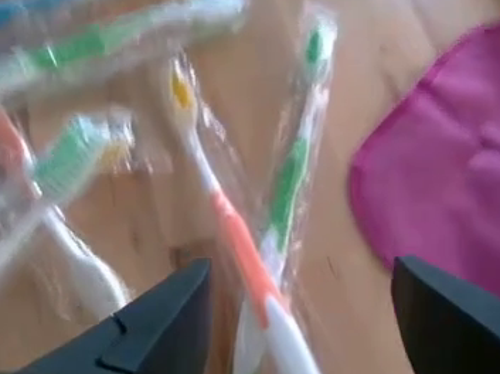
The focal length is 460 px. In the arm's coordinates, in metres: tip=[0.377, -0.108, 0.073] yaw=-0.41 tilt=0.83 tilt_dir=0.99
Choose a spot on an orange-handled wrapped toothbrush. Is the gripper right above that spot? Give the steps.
Orange-handled wrapped toothbrush: pixel (252, 268)
Spot straight below the gripper: (260, 323)
Error right in the picture ≈ -0.005 m
Error up in the picture ≈ 0.019 m
Picture right, in the arm's axes = (cos(yaw), sin(yaw)) = (cos(-0.41), sin(-0.41)) = (0.917, -0.399)
Picture up, in the arm's axes = (-sin(yaw), cos(yaw)) = (0.399, 0.917)
Move = error right × picture right + error up × picture up = -0.005 × (0.917, -0.399) + 0.019 × (0.399, 0.917) = (0.003, 0.019) m
Target = tip + move = (0.377, -0.108) + (0.003, 0.019) = (0.380, -0.089) m
Distance to move = √(0.003² + 0.019²) = 0.019 m
Lined up (within 0.02 m)? 0.019 < 0.02, so yes
